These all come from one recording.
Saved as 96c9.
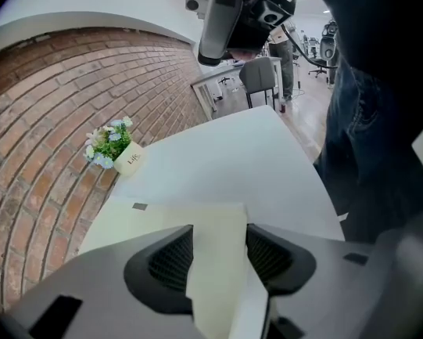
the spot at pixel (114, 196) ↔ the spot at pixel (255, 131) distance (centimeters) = 50
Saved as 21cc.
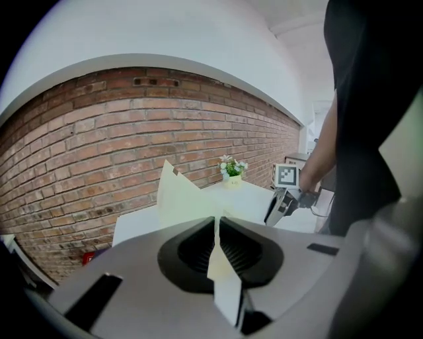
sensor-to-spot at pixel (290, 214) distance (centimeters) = 27
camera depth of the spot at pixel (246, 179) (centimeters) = 93
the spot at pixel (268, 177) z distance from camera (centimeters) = 125
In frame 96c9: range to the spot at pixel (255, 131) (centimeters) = 28
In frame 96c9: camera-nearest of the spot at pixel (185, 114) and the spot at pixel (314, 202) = spot at pixel (314, 202)
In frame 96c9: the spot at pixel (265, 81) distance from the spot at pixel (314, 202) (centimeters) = 151
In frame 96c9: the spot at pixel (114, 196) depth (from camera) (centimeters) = 35
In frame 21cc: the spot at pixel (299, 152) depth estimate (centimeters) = 226
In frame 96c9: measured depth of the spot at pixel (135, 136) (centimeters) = 54
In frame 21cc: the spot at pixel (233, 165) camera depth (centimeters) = 60
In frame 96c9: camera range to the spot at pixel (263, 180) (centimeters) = 19
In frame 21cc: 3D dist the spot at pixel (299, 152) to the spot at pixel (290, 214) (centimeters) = 299
